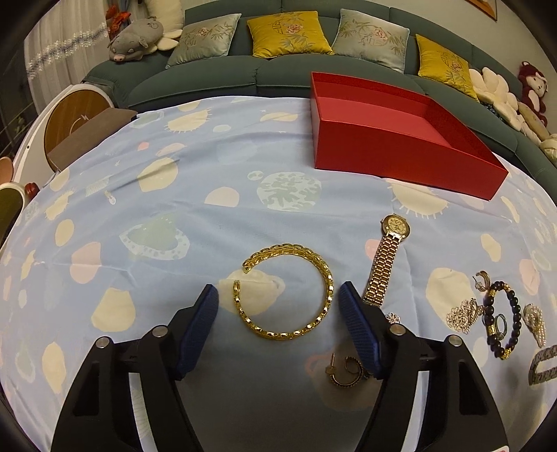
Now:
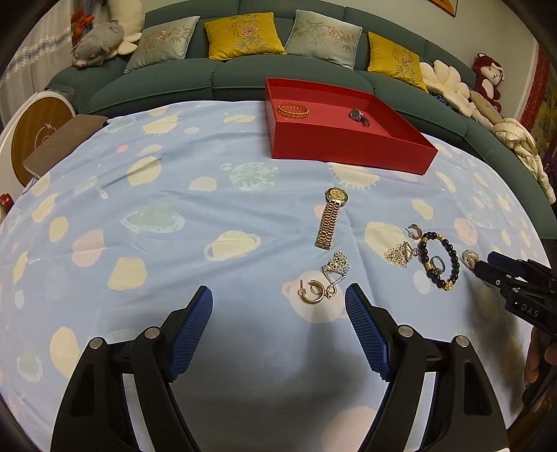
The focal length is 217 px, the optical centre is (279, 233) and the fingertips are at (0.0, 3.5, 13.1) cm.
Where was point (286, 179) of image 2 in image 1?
[331, 198]
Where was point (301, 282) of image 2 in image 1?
[332, 358]
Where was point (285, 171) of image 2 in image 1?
[330, 187]
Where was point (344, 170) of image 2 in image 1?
[405, 190]
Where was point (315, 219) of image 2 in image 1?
[365, 260]
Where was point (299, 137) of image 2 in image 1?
[352, 142]
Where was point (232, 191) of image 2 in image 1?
[257, 209]
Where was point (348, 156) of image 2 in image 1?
[407, 171]
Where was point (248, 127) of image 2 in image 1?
[288, 127]
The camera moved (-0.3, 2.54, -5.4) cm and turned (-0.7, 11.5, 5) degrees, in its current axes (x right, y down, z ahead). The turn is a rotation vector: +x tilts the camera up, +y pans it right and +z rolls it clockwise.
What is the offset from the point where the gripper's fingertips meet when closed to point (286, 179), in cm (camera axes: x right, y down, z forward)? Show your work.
Same point in image 1: (331, 198)
Lens distortion: small
Without the rotation = (331, 198) rotated by (0.7, -11.5, -5) degrees = (283, 194)
Shift in y = 194 − 179 = 15 px
Pixels from centre = 194 − 233 = -39 px
Depth = (focal length × move down − pixels from centre × move ahead) ÷ shift = (217 × 2.54 − (-39) × (-5.4)) ÷ 15 = (551.18 − 210.6) ÷ 15 = 340.58 ÷ 15 = 22.7 cm
Right of the camera ≈ 0.7 cm
Down from the camera ≈ -5.8 cm
From the fingertips = (right, down, depth) − fingertips = (0.7, -5.8, 22.7) − (0.0, 3.5, 13.1) = (0.7, -9.3, 9.6) cm
Between the fingers? no
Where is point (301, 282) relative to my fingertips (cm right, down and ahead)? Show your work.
Same point in image 1: (332, 358)
Lens distortion: too large to triangulate
Estimated depth ≈ 15.7 cm
Right of the camera = (x − centre x) × depth ÷ focal length = (301 − 279) × 15.7 ÷ 217 = 1.6 cm
Down from the camera = (y − centre y) × depth ÷ focal length = (282 − 233) × 15.7 ÷ 217 = 3.5 cm
From the fingertips = (right, down, depth) − fingertips = (1.6, 3.5, 15.7) − (0.0, 3.5, 13.1) = (1.6, 0.0, 2.6) cm
Between the fingers? no
